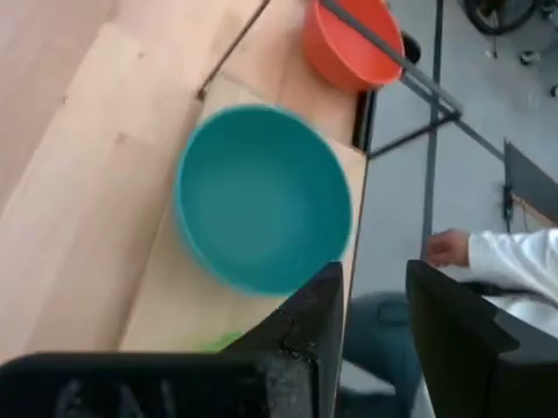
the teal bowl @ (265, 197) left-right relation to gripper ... left
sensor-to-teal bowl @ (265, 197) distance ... 331 mm
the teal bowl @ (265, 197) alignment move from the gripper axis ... left by 74 mm / down by 50 mm
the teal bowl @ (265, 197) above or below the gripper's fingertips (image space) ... above
